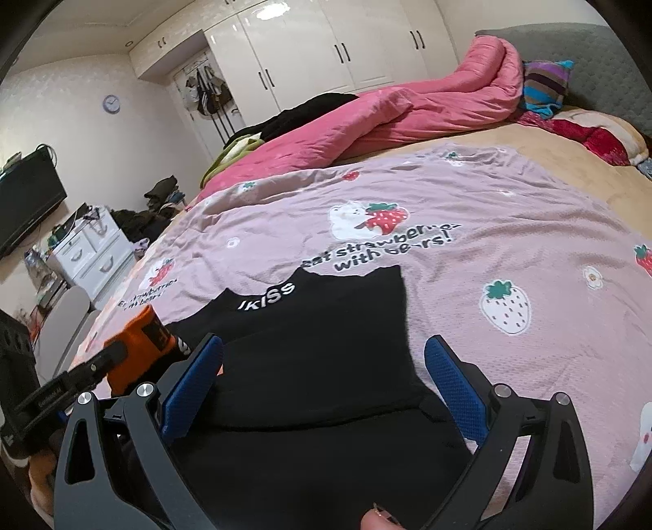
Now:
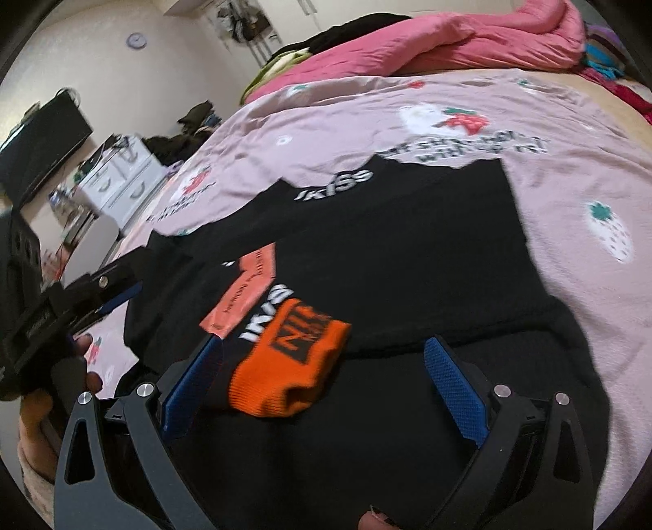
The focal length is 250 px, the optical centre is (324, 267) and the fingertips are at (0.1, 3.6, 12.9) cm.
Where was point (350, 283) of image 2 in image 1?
[274, 379]
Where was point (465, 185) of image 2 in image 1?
[368, 293]
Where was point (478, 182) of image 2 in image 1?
[378, 289]
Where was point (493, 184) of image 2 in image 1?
[391, 290]
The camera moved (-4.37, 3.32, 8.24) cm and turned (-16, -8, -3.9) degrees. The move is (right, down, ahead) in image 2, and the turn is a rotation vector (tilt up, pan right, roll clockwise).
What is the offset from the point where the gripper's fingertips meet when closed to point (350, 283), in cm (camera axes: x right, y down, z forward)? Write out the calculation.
Match in image 1: (274, 379)
Lens distortion: too large to triangulate
Depth by eye ≈ 18.6 cm
Right of the camera = (x − centre x) × depth / focal length = (350 − 324) × 18.6 / 250 = 1.9 cm
Down from the camera = (y − centre y) × depth / focal length = (283 − 267) × 18.6 / 250 = 1.2 cm
Offset = (right, down, depth) − fingertips = (1.9, 1.2, 18.6) − (0.1, 3.6, 12.9) = (1.8, -2.4, 5.7) cm
Between the fingers? no
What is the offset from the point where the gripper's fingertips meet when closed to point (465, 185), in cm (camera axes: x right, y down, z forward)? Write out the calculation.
Match in image 1: (368, 293)
Lens distortion: too large to triangulate
Depth by eye ≈ 19.3 cm
Right of the camera ≈ 12.9 cm
Down from the camera ≈ -7.4 cm
Offset = (right, down, depth) − fingertips = (12.9, -7.4, 19.3) − (0.1, 3.6, 12.9) = (12.8, -11.0, 6.4) cm
Between the fingers? no
